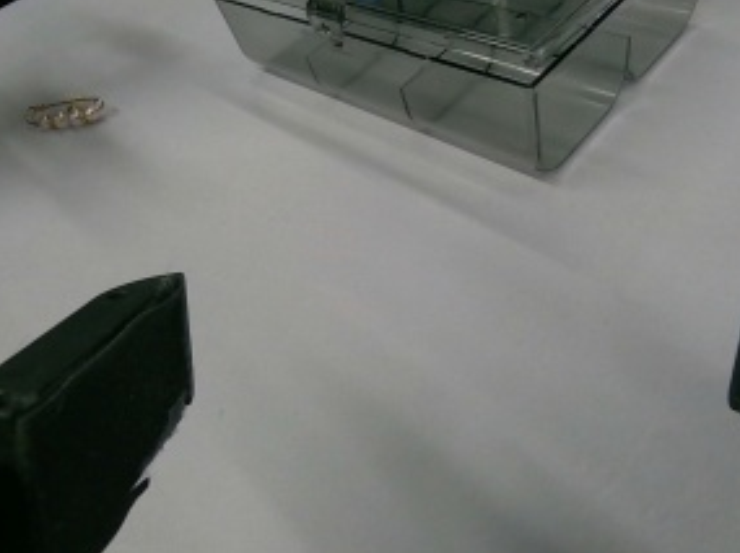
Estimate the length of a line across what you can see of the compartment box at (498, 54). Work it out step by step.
Real span ≈ 19.6 cm
Endpoints: (245, 54), (660, 54)
Span in the image = 660 - 245 = 415 px
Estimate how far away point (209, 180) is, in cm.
25.6
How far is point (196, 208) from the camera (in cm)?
24.6
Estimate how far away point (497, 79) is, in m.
0.174
